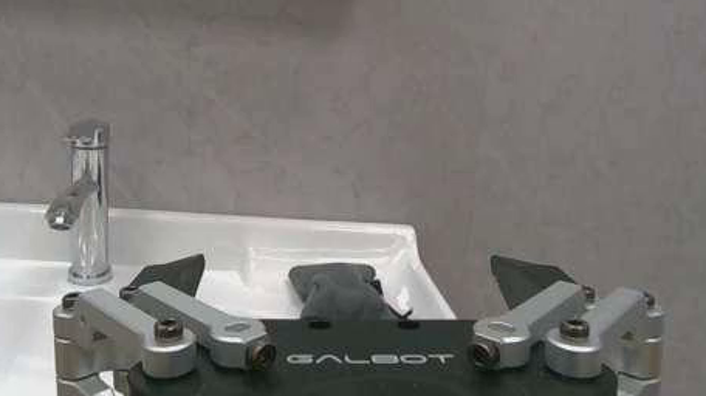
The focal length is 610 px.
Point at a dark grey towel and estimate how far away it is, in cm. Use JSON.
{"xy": [335, 290], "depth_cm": 65.4}
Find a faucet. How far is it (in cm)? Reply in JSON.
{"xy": [90, 266], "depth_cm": 70.6}
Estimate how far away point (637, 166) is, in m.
0.825
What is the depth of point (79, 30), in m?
0.740
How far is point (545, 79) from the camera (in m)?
0.798
